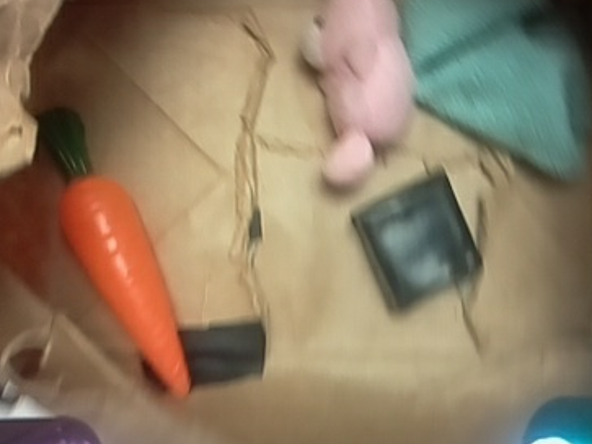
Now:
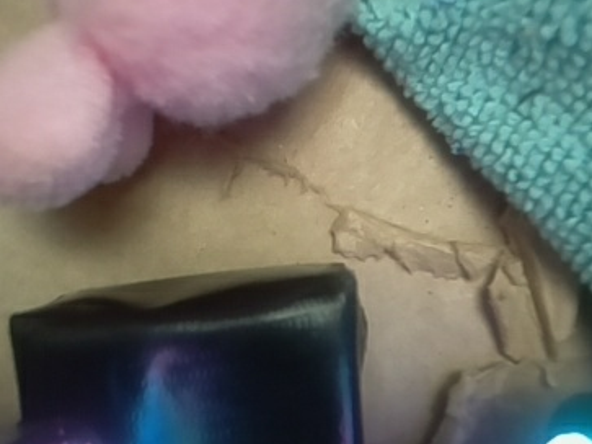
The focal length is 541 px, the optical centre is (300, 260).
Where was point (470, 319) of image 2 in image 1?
[480, 177]
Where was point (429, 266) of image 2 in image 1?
[460, 165]
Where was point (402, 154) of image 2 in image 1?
[438, 131]
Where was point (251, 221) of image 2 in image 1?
[397, 171]
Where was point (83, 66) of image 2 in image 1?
[365, 141]
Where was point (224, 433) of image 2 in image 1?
[422, 225]
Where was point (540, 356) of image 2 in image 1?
[508, 182]
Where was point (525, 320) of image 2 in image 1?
[499, 171]
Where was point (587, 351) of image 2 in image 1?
[523, 174]
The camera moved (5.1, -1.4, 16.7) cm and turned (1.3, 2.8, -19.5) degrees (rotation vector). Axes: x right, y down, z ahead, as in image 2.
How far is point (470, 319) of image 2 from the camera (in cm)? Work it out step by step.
Match in image 1: (480, 177)
Lens distortion: small
Without the rotation = (480, 177) rotated by (-1.3, -2.8, 19.5) degrees = (466, 250)
Disparity in y = 250 - 319 = -69 px
Pixels from centre = 250 - 260 = -10 px
Depth = (focal length * move down - pixels from centre * move ahead) / disparity = (541 * (-1.4) - (-10) * 16.7) / (-69) = (-757.4 - (-167)) / (-69) = -590.4 / (-69) = 8.6 cm
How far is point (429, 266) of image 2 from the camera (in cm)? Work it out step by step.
Match in image 1: (460, 165)
Lens distortion: small
Without the rotation = (460, 165) rotated by (-1.3, -2.8, 19.5) degrees = (452, 232)
Disparity in y = 232 - 266 = -34 px
Pixels from centre = 232 - 260 = -28 px
Depth = (focal length * move down - pixels from centre * move ahead) / disparity = (541 * (-1.4) - (-28) * 16.7) / (-34) = (-757.4 - (-467.6)) / (-34) = -289.8 / (-34) = 8.5 cm
